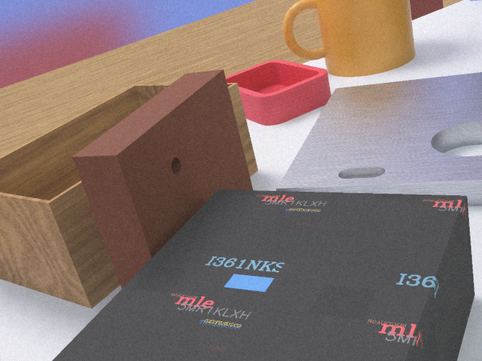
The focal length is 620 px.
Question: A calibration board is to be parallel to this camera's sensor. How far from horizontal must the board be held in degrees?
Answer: 65

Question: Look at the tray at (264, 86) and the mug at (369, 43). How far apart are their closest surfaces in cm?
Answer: 1.4

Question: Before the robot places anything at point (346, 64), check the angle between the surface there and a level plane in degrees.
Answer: 90

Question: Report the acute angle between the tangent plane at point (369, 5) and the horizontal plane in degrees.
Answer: 90

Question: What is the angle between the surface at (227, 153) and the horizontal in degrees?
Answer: 90

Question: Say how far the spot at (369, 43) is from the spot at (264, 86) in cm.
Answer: 11.1

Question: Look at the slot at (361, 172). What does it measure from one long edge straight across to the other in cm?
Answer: 1.4

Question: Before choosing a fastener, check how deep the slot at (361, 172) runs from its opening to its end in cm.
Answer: 0.5

